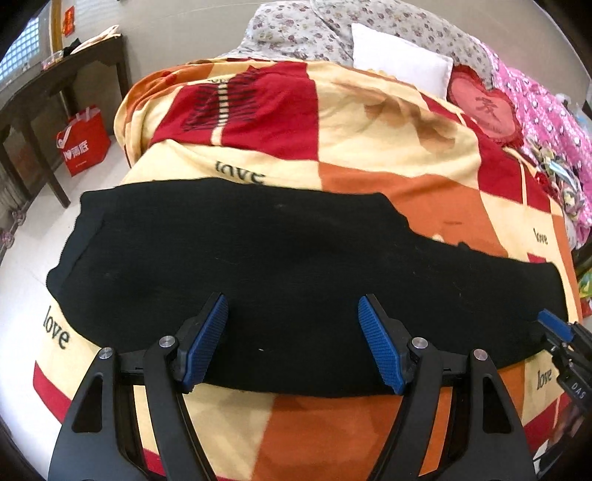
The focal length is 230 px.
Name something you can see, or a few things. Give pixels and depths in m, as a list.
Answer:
- bed (370, 425): 0.104 m
- pants (281, 266): 0.137 m

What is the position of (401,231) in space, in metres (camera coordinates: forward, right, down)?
(0.162, 0.084, -0.009)

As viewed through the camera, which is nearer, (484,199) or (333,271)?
(333,271)

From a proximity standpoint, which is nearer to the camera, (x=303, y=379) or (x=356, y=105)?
(x=303, y=379)

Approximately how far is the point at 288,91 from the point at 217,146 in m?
0.12

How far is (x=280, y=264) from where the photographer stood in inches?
5.43

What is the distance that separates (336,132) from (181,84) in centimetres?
32.6

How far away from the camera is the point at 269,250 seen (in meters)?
0.14

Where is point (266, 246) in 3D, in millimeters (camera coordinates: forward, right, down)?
(141, -16, 3)

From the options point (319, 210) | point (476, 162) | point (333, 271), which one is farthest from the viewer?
point (476, 162)

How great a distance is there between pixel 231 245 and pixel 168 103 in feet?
1.23

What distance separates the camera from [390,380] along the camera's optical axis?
0.218 feet

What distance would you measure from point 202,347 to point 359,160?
0.24 m

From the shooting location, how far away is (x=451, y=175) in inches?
9.61

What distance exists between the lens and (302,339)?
0.379 feet

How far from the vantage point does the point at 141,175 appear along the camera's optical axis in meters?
0.21

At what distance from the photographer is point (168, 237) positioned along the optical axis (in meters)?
0.14

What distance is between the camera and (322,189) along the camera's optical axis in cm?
19.8
